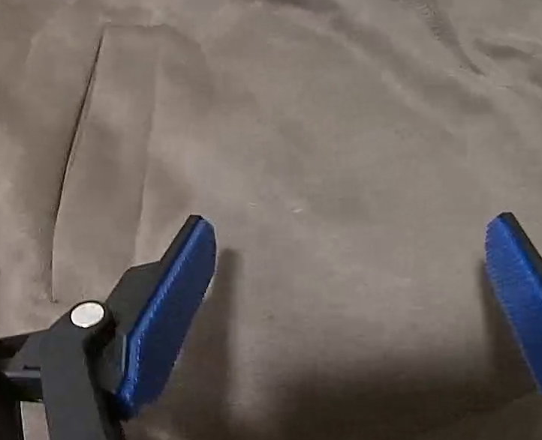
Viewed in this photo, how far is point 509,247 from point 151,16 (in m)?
0.20

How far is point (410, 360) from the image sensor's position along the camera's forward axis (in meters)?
0.14

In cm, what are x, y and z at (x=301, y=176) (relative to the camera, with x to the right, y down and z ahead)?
(1.1, -1.6, 17.0)

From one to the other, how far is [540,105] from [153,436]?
8.62 inches

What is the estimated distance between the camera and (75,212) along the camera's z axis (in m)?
0.16

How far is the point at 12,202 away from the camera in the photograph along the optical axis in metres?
0.15

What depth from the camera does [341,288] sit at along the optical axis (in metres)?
0.15

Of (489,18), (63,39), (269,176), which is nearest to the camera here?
(269,176)

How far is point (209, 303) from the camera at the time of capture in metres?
0.14

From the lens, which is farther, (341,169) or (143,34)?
(143,34)

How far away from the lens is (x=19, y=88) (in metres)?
0.18

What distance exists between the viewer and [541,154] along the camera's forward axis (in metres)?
0.17

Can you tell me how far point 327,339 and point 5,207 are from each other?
0.400 ft

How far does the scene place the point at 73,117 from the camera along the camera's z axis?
0.18 m

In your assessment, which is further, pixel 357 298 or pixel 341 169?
pixel 341 169

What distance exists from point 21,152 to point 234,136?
89mm

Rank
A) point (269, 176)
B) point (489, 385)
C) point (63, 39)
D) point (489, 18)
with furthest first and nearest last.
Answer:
point (489, 18) → point (63, 39) → point (269, 176) → point (489, 385)

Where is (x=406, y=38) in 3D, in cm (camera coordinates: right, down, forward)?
(6.7, -8.9, 20.9)

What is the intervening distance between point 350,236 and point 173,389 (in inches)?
3.06

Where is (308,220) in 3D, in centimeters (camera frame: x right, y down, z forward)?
(1.3, 0.0, 16.0)

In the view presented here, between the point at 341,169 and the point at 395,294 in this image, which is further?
the point at 341,169

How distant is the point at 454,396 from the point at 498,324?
0.099 ft

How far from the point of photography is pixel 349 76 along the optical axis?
0.654 ft
